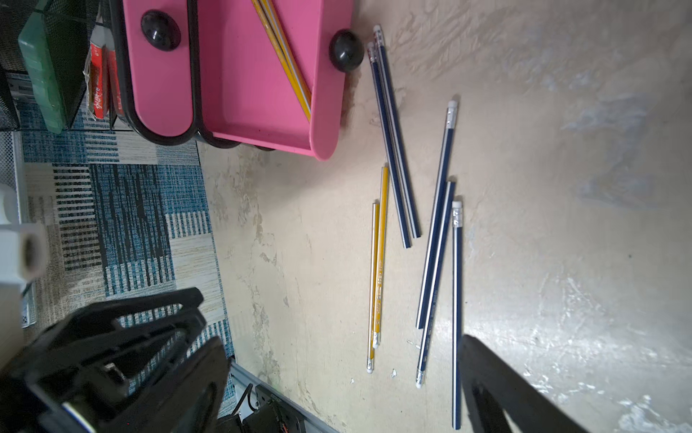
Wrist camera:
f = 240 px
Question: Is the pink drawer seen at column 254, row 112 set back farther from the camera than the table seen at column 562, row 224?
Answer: yes

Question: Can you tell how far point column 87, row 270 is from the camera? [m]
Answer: 0.598 m

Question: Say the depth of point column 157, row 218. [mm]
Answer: 705 mm

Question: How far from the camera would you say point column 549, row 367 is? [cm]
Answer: 16.8 cm

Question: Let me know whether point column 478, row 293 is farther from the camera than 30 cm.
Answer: no

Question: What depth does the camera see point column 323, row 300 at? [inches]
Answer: 13.9 in

